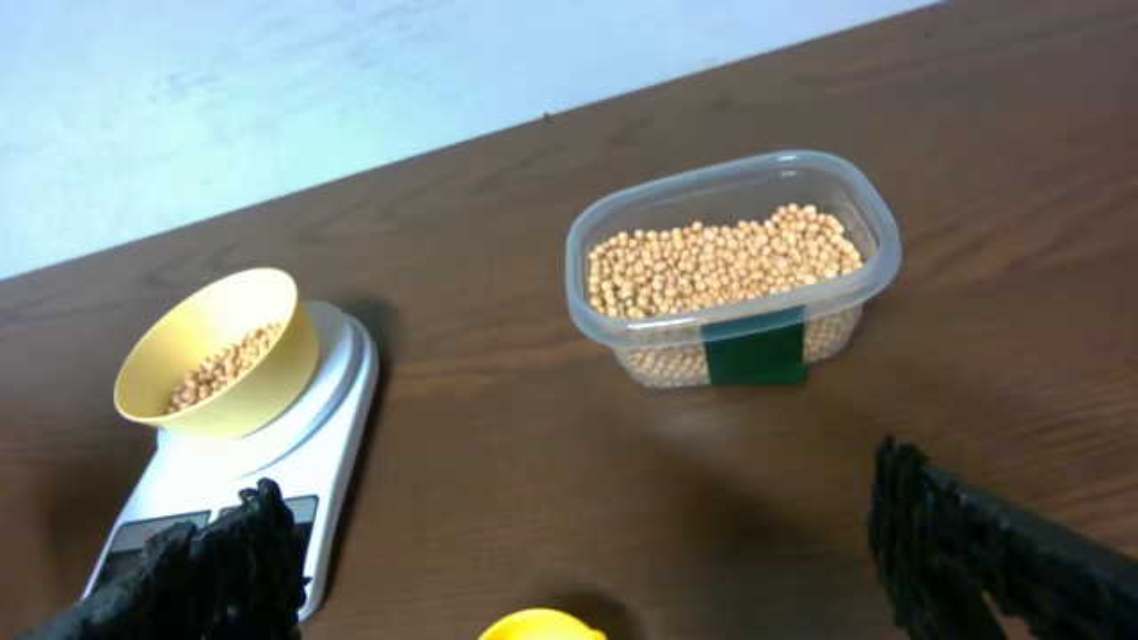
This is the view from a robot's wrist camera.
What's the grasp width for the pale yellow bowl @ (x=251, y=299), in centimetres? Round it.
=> It measures about 11 centimetres.
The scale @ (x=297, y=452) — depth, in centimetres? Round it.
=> Its depth is about 34 centimetres.
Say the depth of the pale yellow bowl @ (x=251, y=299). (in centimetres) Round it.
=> Roughly 39 centimetres.
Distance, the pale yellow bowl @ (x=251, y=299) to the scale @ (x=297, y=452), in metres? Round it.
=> It's about 0.12 metres.
